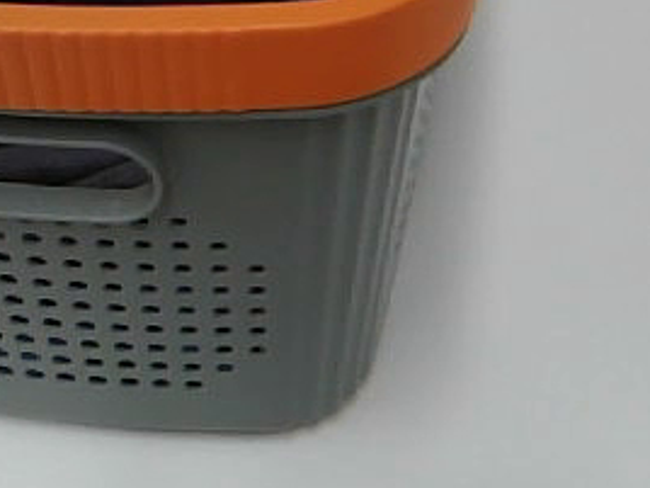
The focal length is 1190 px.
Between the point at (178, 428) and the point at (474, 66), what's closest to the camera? point at (178, 428)
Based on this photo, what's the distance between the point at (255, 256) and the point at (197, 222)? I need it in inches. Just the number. 0.9
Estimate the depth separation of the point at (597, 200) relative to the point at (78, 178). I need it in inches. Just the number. 7.0
